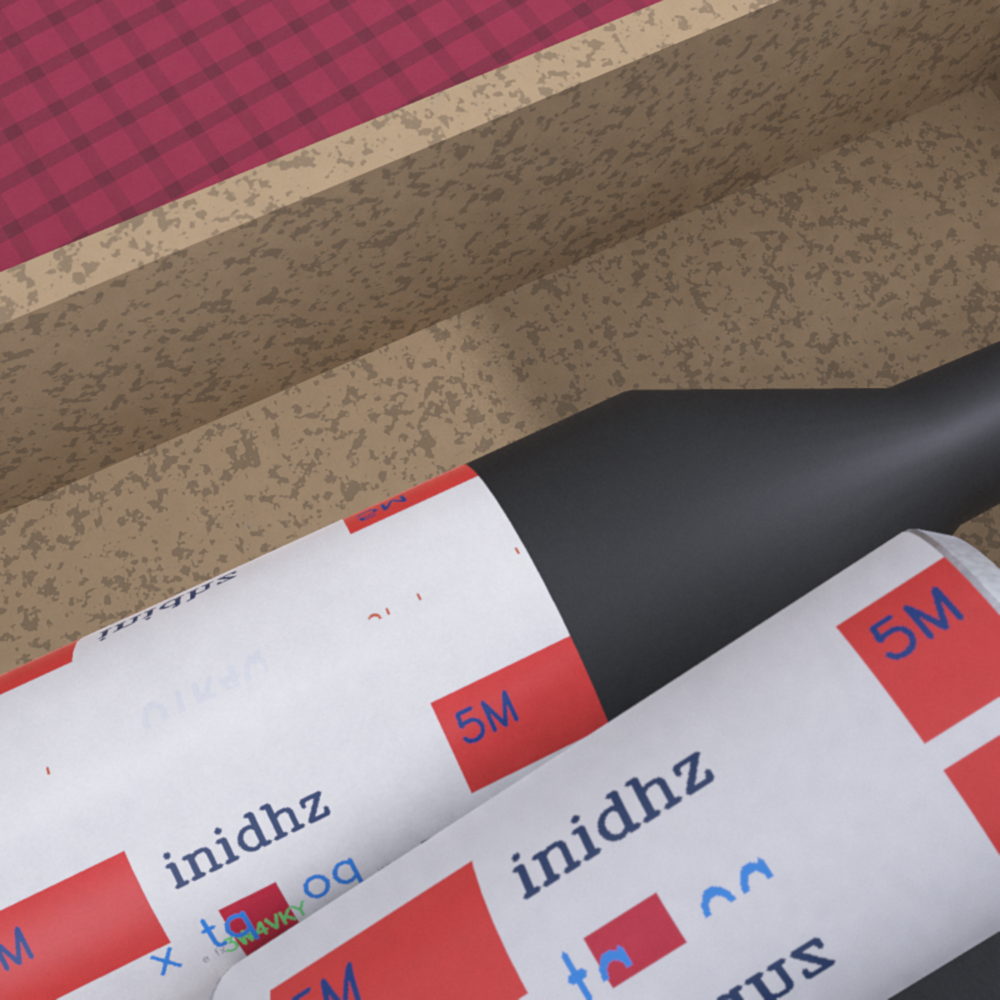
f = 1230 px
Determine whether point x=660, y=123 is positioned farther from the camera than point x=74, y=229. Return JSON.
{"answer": false}
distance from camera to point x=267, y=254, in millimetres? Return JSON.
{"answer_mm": 249}
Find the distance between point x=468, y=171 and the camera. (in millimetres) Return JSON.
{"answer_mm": 255}
